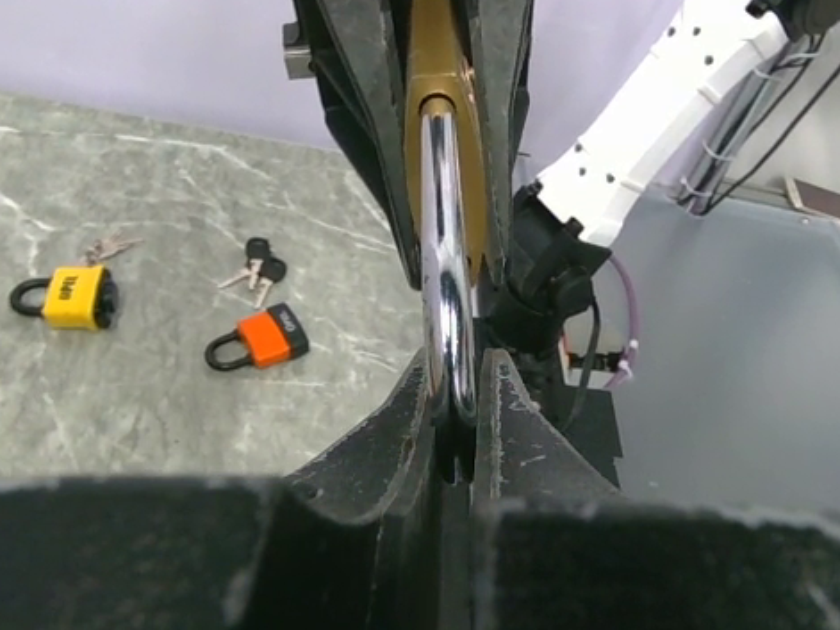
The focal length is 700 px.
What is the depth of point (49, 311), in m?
0.49
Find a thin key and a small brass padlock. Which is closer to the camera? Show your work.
Thin key: at (273, 272), depth ≈ 59.9 cm
Small brass padlock: at (82, 295), depth ≈ 50.4 cm
Depths: 50.4 < 59.9
Closer to the camera: small brass padlock
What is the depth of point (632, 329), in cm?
66.9
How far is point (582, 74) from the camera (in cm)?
76.6
